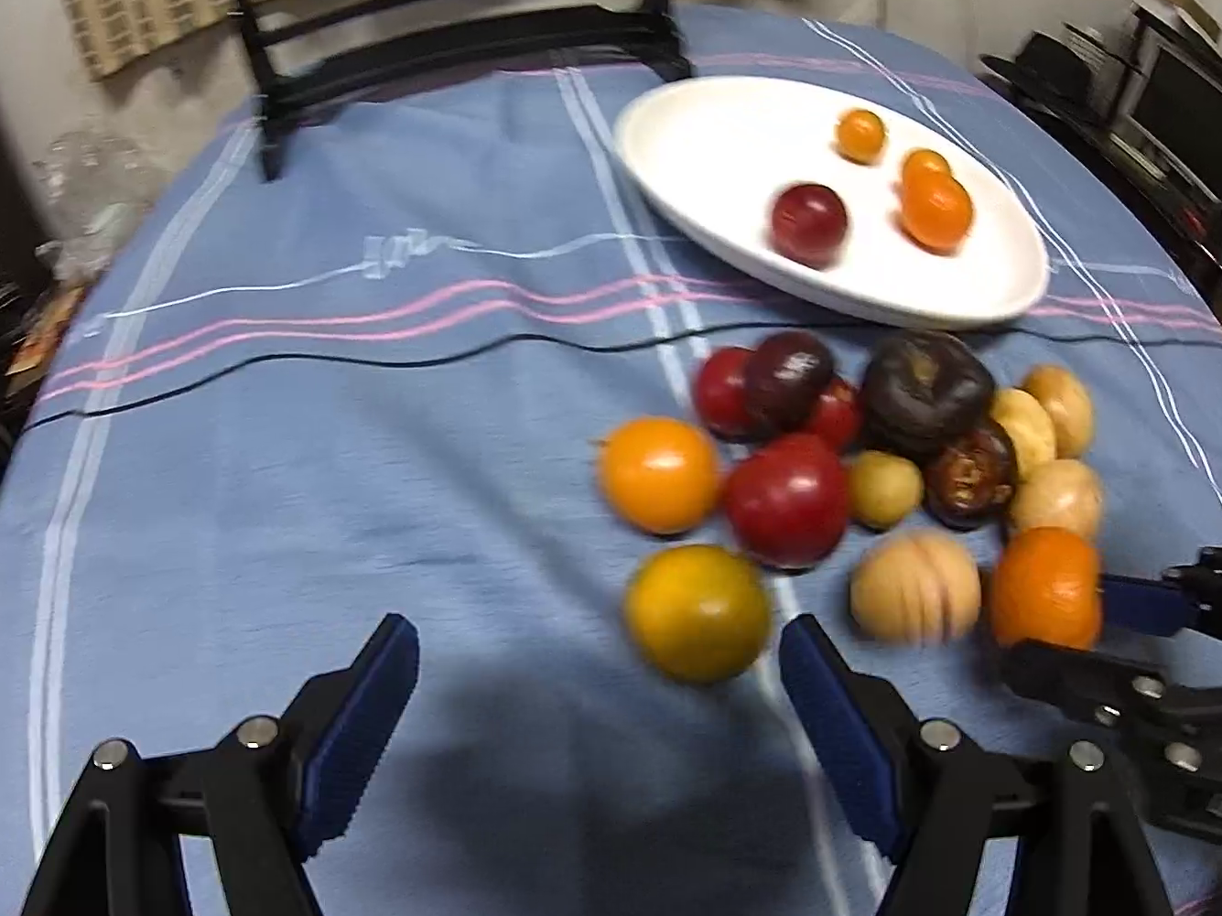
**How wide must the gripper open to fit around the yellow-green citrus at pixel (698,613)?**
Roughly 4.1cm

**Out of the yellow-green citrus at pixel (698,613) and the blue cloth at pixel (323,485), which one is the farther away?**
The blue cloth

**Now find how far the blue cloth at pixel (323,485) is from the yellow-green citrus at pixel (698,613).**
Roughly 14.1cm

